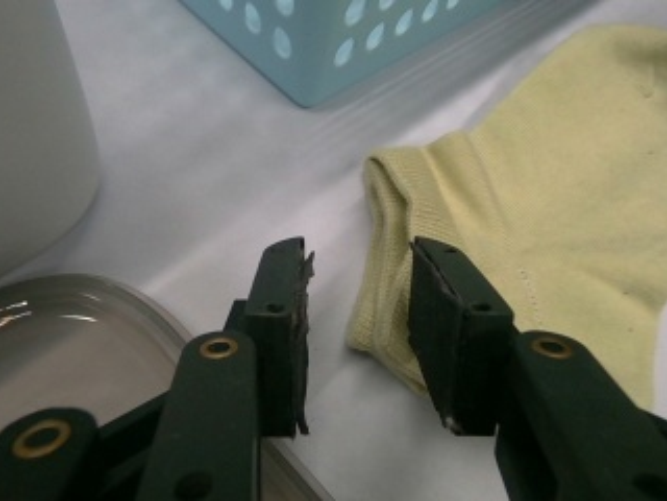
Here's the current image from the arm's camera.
### Please tell me the depth of the spot at pixel (303, 44) as seen from the camera.
5.4 inches

### Please tell me the depth of the spot at pixel (567, 355) as seen from the camera.
2.7 inches

### Please tell me the depth of the spot at pixel (486, 213) as seen from the camera.
5.3 inches

### Please tell me the depth of the spot at pixel (359, 92) as seen from the camera.
6.7 inches

### Please tell me the depth of the spot at pixel (413, 126) as seen from the camera.
6.6 inches

### Please tell me the depth of the spot at pixel (240, 341) as seen from the camera.
2.8 inches

